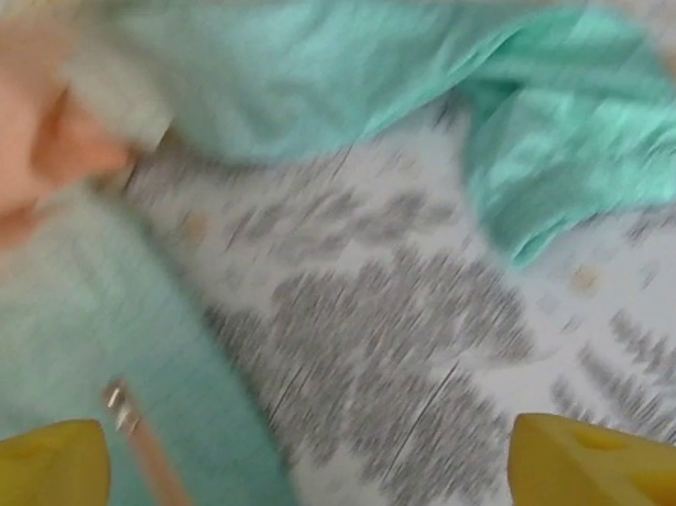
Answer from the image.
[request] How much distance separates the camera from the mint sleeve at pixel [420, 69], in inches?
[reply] Roughly 10.4 inches from the viewpoint.
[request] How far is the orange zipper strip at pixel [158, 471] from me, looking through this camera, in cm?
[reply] Depth: 23.4 centimetres.
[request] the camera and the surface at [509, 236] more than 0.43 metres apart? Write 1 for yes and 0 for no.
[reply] 0
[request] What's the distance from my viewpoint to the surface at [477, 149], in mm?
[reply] The surface at [477, 149] sits about 262 millimetres away.
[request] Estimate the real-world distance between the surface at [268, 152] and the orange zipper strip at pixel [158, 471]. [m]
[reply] Close to 0.143 metres.
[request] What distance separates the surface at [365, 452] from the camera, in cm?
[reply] Approximately 23.4 centimetres.
